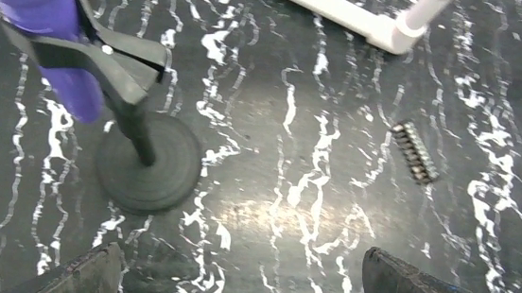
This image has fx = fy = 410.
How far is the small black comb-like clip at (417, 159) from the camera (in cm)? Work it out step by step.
Actual size ≈ 7.8 cm
Opposite edges: (399, 122), (429, 183)
Apparent size = √((429 − 399)² + (183 − 122)²) = 68 px
Distance from the camera = focal length × actual size / apparent size = 410 × 7.8 / 68 = 47.0 cm
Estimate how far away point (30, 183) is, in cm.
41.6
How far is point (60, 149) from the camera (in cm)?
42.5
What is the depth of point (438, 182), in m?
0.47
